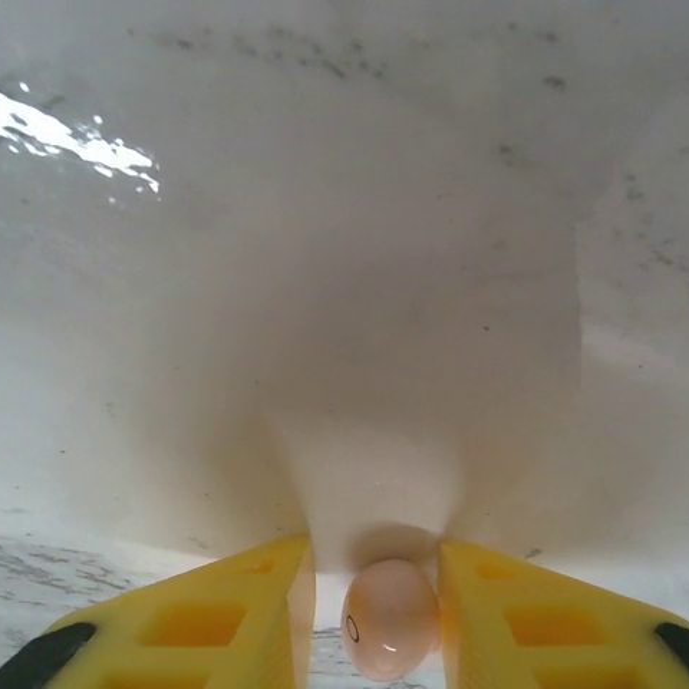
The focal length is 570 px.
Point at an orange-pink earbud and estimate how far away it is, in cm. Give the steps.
Location: (389, 617)
Endpoints: (342, 620), (438, 620)
Span in pixels = 438 − 342 = 96 px
True span ≈ 1.5 cm
Depth = focal length × true span ÷ span in pixels = 570 × 1.5 ÷ 96 = 8.9 cm
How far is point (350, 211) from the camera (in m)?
0.05
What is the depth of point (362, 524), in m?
0.09
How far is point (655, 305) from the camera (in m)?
0.06
